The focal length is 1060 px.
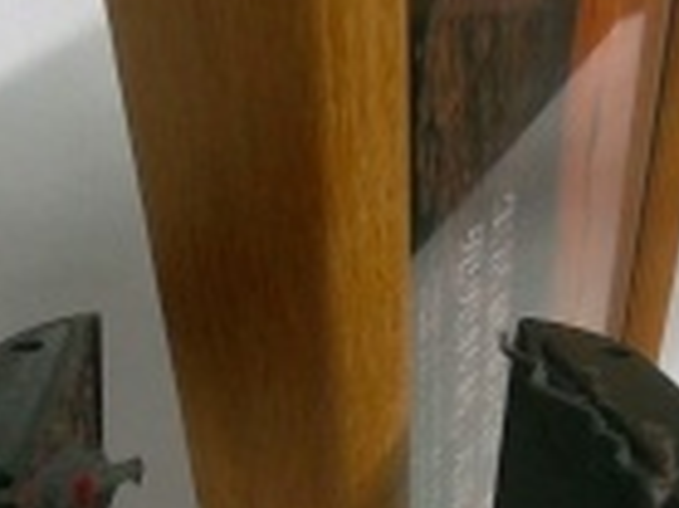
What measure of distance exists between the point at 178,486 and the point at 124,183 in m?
0.07

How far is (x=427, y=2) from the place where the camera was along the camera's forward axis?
0.10 meters

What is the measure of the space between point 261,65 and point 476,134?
0.04 meters

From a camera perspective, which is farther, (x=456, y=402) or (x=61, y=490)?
(x=456, y=402)

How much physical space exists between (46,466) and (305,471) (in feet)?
0.07

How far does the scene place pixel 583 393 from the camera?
0.09 meters

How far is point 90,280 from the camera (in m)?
0.21

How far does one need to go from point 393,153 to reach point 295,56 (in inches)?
0.56

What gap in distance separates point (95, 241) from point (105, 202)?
0.01 meters

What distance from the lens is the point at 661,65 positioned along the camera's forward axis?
0.605 ft

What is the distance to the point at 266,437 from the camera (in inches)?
3.54

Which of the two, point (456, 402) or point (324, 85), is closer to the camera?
point (324, 85)

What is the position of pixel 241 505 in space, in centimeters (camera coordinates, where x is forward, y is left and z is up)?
(9.6, 0.9, -2.3)

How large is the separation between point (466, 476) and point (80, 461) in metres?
0.06

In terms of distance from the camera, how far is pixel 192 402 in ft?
0.30

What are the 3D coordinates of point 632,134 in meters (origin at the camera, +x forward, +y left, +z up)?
(0.178, -0.046, 0.018)

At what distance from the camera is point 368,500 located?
0.302ft

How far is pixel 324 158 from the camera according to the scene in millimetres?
74

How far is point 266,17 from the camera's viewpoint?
0.07m

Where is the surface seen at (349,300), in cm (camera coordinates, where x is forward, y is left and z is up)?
(8.0, -0.1, -0.4)
